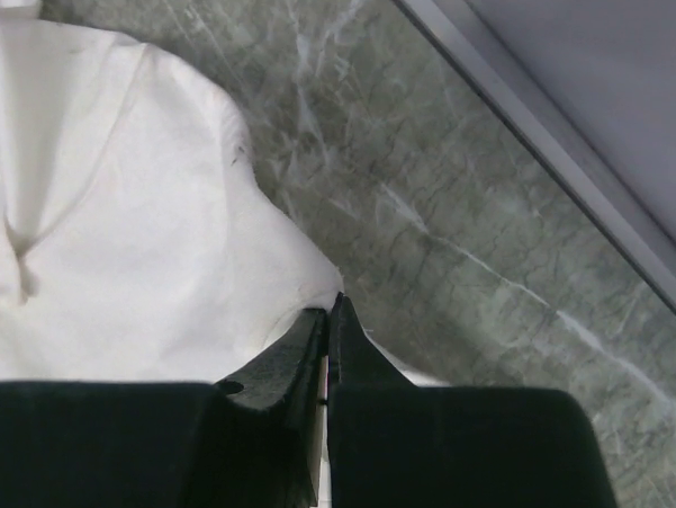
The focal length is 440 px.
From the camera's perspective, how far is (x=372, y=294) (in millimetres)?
223

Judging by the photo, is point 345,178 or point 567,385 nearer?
point 345,178

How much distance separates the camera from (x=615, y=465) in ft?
0.795

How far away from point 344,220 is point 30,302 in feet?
0.541

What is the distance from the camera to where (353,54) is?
19.4 centimetres

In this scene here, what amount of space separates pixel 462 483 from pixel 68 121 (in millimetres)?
224

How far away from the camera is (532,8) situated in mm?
174

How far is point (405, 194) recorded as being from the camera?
209 mm

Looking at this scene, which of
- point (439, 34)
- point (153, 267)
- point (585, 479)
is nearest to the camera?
point (585, 479)

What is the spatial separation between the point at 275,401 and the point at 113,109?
0.178 m

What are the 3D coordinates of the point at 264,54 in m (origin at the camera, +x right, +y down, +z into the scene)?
(-0.032, -0.088, 0.195)

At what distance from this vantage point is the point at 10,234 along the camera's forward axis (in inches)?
8.39

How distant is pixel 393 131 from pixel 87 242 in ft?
0.507

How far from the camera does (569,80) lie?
18.5 centimetres

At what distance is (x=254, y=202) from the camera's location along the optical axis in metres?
0.193

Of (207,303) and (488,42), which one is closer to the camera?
(488,42)

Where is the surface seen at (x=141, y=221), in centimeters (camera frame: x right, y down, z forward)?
(-9.2, -1.5, 20.8)
